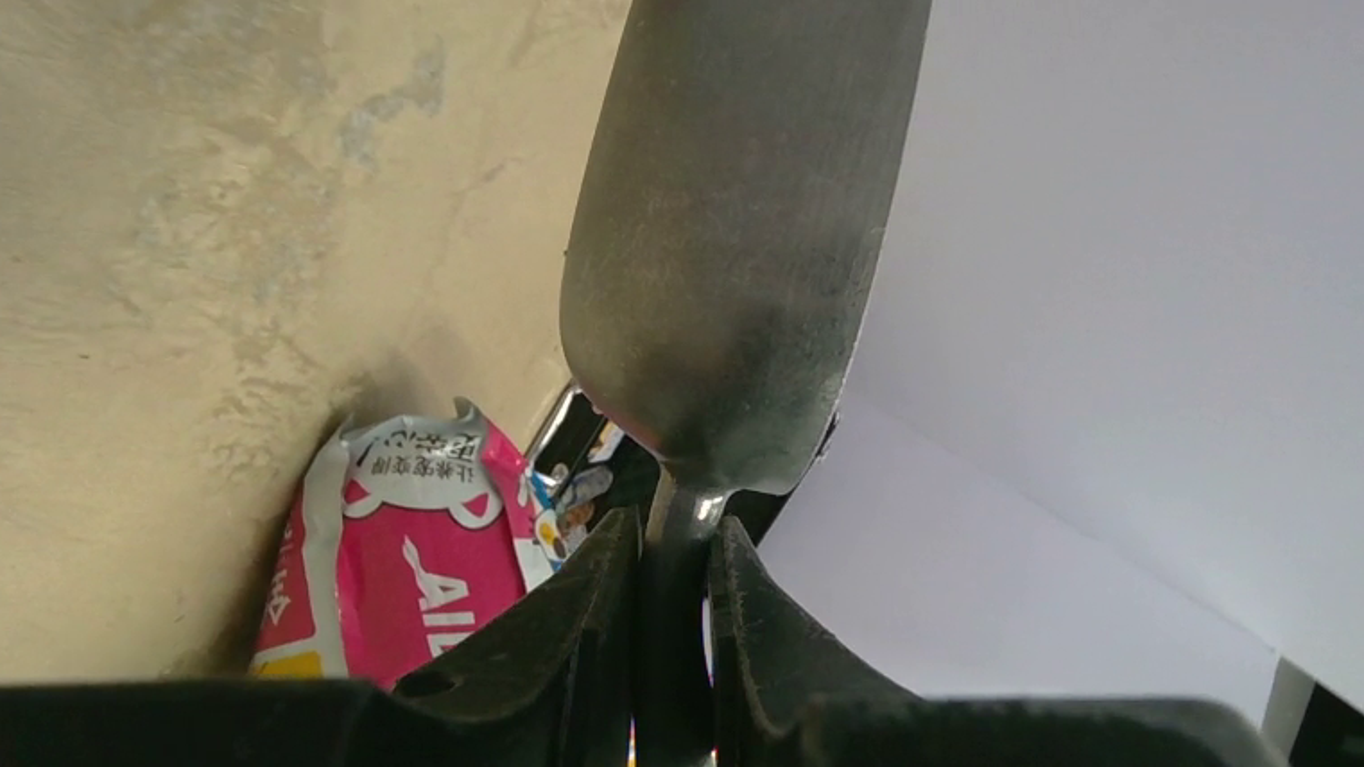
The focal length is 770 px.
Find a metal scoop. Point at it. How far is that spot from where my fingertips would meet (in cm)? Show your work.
Where the fingertips would meet: pixel (674, 520), depth ≈ 14.8 cm
Metal scoop: pixel (750, 140), depth ≈ 10.6 cm
Forward = object depth − fingertip depth = 10.6 − 14.8 = -4.2 cm
Right of the fingertips ≈ 1.3 cm
Down from the fingertips ≈ -5.9 cm
Distance = √(forward² + right² + down²) = √((-4.2)² + 1.3² + (-5.9)²) = 7.4 cm
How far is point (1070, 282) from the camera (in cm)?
63.4
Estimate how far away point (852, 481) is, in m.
1.059
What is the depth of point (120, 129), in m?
0.201
